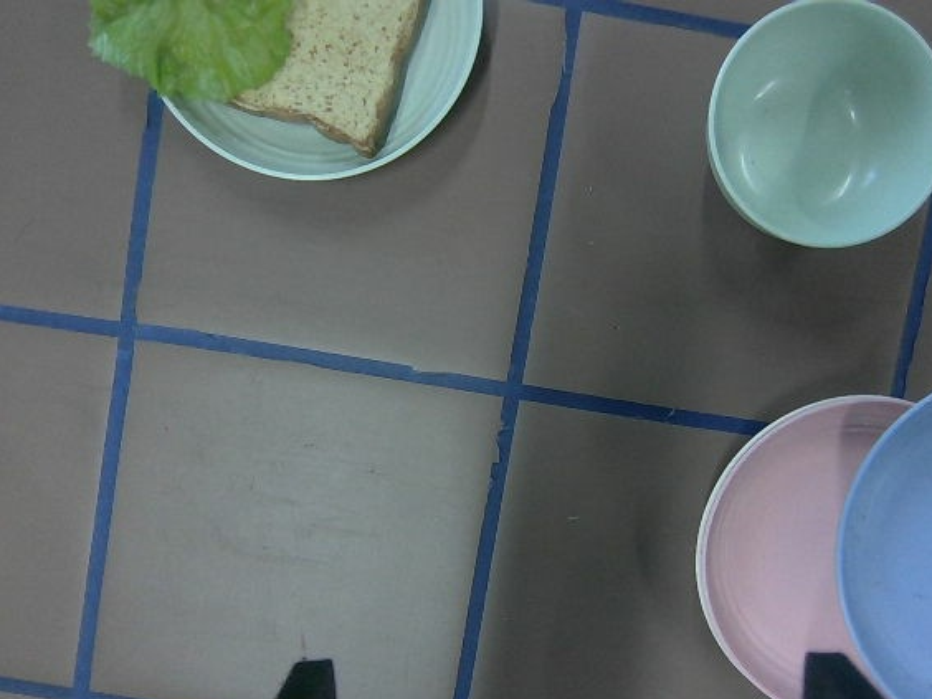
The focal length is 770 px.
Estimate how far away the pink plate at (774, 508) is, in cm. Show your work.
Real size ≈ 17.9 cm
Edges: (763, 692), (816, 404)
Size in pixels = √((816 − 763)² + (692 − 404)²) = 293 px
Depth = focal length × real size / size in pixels = 770 × 17.9 / 293 = 47.0 cm
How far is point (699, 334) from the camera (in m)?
0.48
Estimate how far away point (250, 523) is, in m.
0.49
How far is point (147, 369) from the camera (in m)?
0.48
